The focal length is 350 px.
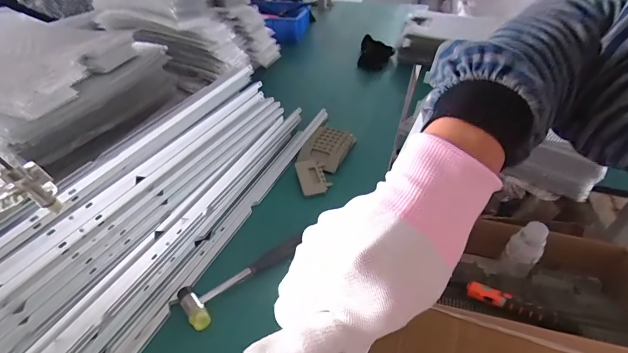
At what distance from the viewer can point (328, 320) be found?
157 millimetres

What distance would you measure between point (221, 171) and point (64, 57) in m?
0.383

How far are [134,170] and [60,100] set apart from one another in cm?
22.6

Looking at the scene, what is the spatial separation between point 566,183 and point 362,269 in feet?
2.062

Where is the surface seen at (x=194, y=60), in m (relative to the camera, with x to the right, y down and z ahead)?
(-0.306, -0.299, 0.888)

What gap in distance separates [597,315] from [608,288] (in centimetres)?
9.0

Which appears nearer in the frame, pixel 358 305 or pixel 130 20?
pixel 358 305

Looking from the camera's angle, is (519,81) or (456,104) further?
(456,104)

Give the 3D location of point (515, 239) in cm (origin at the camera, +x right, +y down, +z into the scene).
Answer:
(46.0, 14.5, 78.8)

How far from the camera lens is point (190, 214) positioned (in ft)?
1.804

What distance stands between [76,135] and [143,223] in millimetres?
302

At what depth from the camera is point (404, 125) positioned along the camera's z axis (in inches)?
30.45

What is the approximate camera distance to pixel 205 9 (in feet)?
2.737

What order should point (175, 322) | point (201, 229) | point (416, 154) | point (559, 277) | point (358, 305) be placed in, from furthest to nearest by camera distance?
point (559, 277)
point (201, 229)
point (175, 322)
point (416, 154)
point (358, 305)

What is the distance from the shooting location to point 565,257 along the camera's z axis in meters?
0.798

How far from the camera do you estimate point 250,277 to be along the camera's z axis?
19.19 inches

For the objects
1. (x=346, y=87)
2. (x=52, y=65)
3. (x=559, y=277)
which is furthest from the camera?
(x=346, y=87)

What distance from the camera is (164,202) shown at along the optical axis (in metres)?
0.523

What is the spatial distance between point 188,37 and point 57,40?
0.264 metres

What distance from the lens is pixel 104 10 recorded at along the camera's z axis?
90.5cm

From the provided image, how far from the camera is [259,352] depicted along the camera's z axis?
0.167 metres

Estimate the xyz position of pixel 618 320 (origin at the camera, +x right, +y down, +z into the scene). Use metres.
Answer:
(0.626, 0.296, 0.710)

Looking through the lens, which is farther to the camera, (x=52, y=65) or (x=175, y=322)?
(x=52, y=65)
